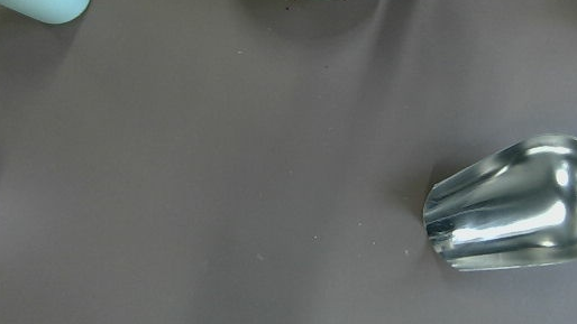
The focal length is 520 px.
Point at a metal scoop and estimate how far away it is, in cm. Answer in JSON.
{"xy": [539, 204], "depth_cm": 40.2}
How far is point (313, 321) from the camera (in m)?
0.408
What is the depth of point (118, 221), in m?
0.421
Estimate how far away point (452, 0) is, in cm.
47.5
